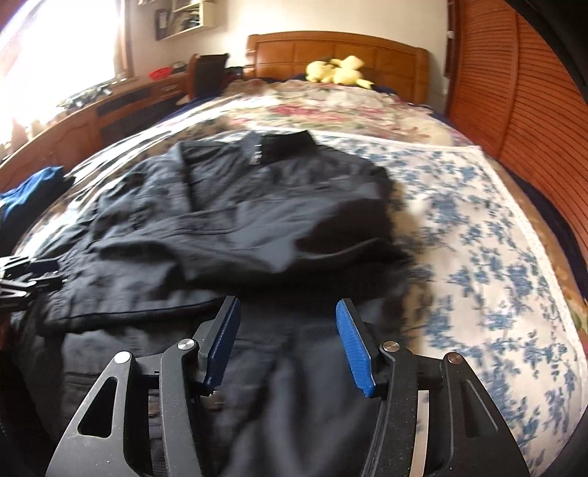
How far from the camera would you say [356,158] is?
1.208 ft

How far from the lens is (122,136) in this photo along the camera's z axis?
1041 millimetres

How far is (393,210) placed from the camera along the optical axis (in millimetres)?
303

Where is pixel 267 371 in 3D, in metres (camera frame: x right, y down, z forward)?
(-0.013, 0.089, 0.139)

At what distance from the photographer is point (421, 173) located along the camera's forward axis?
38.2 cm

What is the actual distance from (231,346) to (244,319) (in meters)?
0.09

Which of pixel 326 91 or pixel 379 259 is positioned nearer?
pixel 379 259

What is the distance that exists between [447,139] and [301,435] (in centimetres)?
74.7

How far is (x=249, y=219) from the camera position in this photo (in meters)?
0.26

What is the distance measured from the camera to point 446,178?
0.37 meters

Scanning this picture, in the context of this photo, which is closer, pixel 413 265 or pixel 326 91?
pixel 413 265

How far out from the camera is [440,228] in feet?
0.87

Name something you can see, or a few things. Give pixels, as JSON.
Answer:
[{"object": "wooden desk", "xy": [92, 109]}]

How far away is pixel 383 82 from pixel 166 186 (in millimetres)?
1659

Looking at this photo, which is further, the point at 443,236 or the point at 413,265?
the point at 443,236

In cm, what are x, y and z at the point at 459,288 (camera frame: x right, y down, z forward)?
(19.2, 5.0, 19.4)

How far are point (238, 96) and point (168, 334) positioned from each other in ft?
4.39

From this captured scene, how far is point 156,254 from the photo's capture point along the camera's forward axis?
187 millimetres
